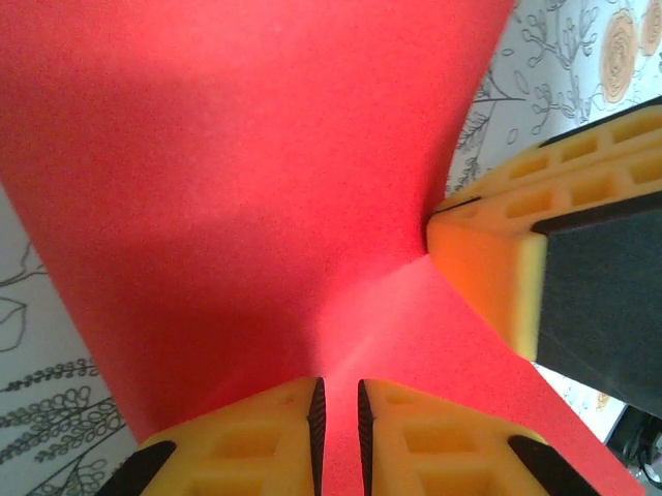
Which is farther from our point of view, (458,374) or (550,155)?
(458,374)

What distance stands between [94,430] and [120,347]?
1.6cm

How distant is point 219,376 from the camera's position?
0.080 meters

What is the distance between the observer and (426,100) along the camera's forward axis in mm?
99

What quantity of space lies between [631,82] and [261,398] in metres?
0.219

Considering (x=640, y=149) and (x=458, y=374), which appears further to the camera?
(x=458, y=374)

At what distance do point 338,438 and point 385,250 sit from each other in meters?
0.050

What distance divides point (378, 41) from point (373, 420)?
76 mm

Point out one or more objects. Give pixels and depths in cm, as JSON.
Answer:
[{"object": "red sheet", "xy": [238, 155], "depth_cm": 7.3}]

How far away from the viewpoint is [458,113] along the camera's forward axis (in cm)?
11.4

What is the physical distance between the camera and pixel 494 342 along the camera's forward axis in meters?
0.136

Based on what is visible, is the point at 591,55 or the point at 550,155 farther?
the point at 591,55

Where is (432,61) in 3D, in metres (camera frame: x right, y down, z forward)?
(0.024, -0.046, 0.097)

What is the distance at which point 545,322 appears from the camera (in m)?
0.086

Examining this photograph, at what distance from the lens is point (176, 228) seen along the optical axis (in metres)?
0.069

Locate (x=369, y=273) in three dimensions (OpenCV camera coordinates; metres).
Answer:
(0.009, 0.006, 0.102)

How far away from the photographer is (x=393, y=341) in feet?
0.350

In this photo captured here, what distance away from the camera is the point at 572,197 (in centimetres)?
8.3
